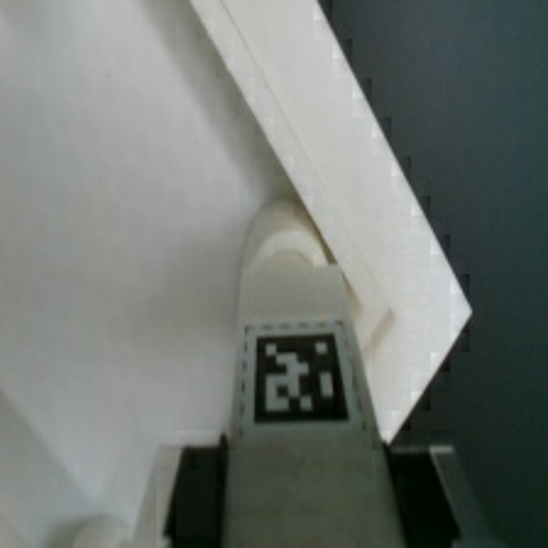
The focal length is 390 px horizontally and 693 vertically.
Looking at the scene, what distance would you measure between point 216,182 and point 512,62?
11.8cm

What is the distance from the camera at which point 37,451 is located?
16.7 cm

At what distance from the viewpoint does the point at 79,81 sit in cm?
14.2

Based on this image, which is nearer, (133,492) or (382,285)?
(382,285)

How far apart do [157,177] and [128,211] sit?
14 millimetres

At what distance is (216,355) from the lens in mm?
164

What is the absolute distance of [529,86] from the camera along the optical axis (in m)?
0.152

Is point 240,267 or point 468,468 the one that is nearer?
point 240,267

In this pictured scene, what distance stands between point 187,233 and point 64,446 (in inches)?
3.02

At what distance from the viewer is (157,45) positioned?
14.1 centimetres

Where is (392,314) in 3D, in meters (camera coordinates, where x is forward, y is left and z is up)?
(0.134, -0.040, -0.009)

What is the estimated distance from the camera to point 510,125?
0.506 ft

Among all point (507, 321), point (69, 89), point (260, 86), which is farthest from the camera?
point (507, 321)

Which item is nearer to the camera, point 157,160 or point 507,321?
point 157,160

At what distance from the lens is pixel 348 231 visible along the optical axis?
12.8 centimetres

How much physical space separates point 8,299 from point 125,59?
2.88 inches

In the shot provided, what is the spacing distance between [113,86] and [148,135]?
0.60 inches

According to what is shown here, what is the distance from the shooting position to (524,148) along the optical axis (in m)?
0.156

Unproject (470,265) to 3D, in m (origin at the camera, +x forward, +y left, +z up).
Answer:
(0.164, -0.081, 0.001)

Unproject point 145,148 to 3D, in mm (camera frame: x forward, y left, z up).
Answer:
(147, 50, 26)

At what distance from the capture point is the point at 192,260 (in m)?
0.156

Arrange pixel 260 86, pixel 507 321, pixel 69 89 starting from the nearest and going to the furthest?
pixel 260 86, pixel 69 89, pixel 507 321
